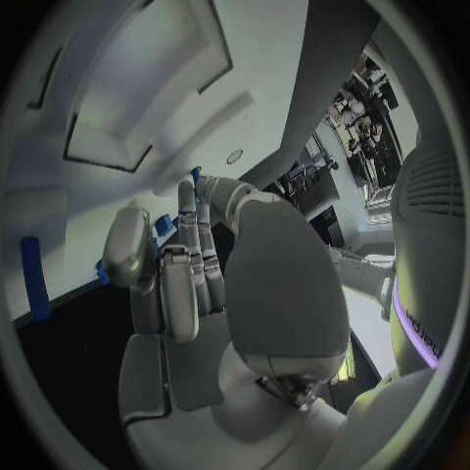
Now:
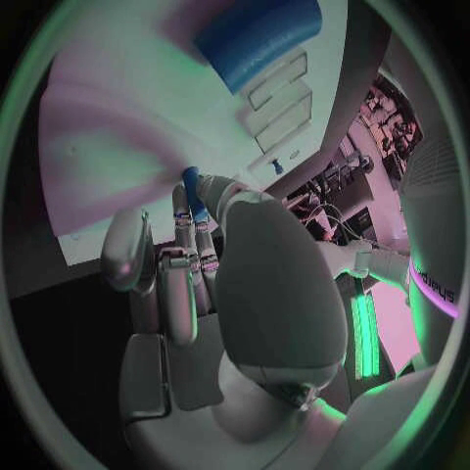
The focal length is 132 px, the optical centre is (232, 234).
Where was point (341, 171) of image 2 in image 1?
[306, 171]
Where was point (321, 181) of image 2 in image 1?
[285, 181]
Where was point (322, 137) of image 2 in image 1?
[283, 130]
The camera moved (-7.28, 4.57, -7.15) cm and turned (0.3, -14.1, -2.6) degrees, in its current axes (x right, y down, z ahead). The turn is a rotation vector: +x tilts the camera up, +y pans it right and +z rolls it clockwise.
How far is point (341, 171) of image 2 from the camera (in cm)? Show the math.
Match in image 1: (306, 171)
Lens distortion: too large to triangulate
Estimated depth ≈ 106.2 cm
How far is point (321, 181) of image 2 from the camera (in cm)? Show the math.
Match in image 1: (285, 181)
Lens distortion: too large to triangulate
Estimated depth ≈ 63.1 cm
